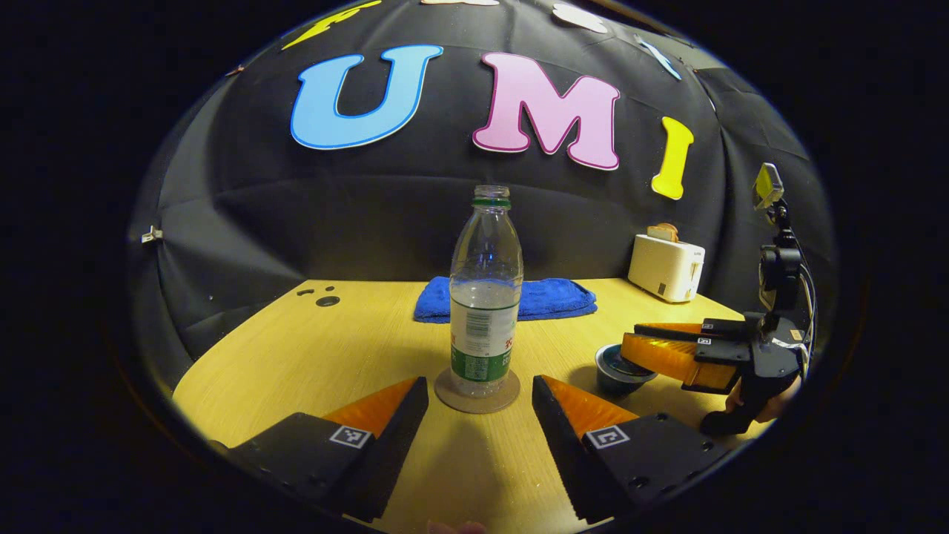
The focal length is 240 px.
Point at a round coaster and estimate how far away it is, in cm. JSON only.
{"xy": [469, 405], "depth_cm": 20.7}
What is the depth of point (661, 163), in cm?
44.8
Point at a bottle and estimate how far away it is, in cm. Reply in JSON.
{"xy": [485, 262], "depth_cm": 17.5}
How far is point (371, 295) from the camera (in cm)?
46.2
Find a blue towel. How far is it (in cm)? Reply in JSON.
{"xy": [554, 299], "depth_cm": 44.1}
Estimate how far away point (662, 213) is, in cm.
51.9
